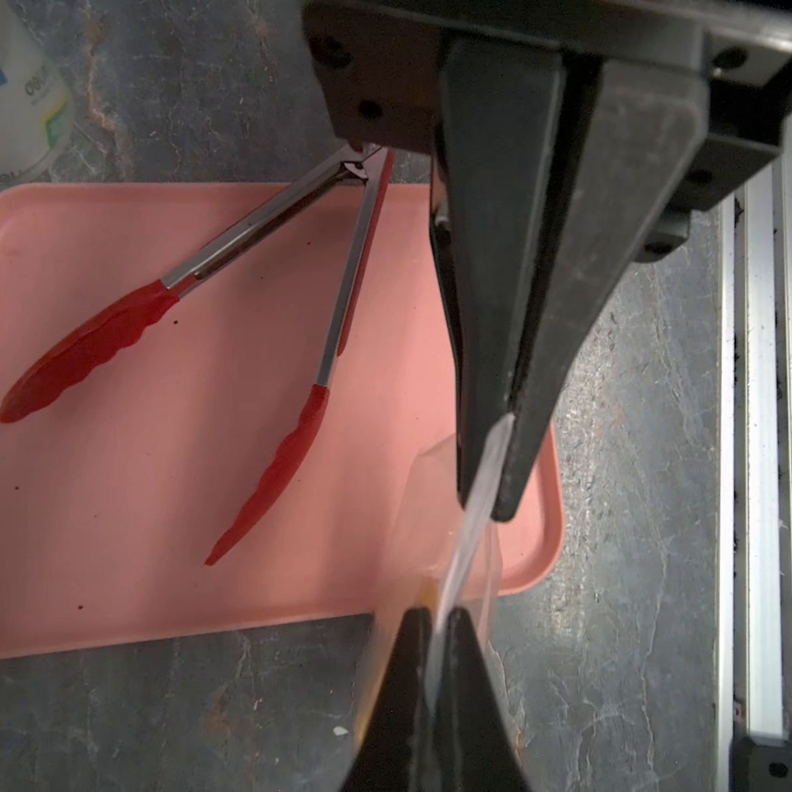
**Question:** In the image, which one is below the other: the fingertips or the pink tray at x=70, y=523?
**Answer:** the fingertips

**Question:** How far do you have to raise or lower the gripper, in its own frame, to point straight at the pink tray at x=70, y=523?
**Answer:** down by 6.7 centimetres

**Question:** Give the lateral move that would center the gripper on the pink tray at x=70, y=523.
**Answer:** left by 17.9 centimetres

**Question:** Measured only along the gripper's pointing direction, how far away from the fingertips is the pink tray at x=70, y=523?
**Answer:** 10.3 centimetres

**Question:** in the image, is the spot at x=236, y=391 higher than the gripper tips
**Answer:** yes

